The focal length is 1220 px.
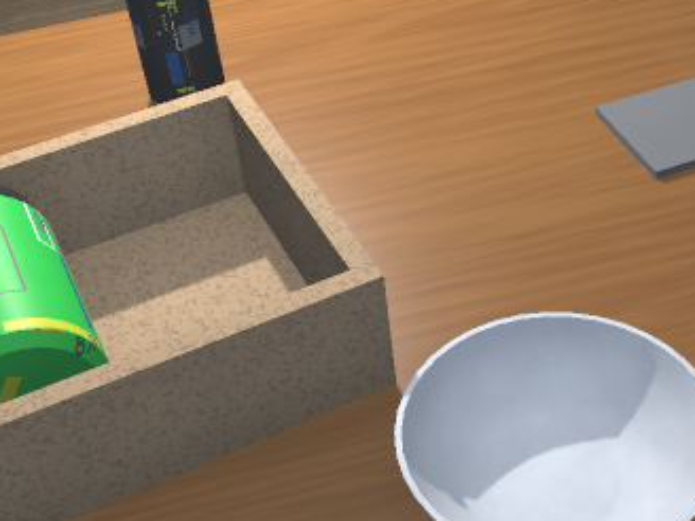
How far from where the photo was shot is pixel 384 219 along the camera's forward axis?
726 millimetres

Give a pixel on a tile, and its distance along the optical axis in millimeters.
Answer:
[679, 128], 753 millimeters

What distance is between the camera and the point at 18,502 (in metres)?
0.564

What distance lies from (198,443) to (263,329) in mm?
70

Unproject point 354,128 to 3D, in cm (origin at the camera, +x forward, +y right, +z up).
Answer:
(79.9, 0.5, 8.7)

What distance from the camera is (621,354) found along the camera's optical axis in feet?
1.913

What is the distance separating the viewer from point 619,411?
0.582 metres

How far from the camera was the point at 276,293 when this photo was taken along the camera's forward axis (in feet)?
2.241

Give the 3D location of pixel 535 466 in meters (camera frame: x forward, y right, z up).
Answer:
(0.572, 0.088, -0.097)

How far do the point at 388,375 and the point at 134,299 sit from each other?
0.531 feet

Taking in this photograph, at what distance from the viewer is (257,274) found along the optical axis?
0.697 meters

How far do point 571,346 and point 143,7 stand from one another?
1.205 ft

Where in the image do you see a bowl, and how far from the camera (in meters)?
(560, 441), 0.581 meters

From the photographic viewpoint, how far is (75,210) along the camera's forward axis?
712 mm

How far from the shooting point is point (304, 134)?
800 millimetres
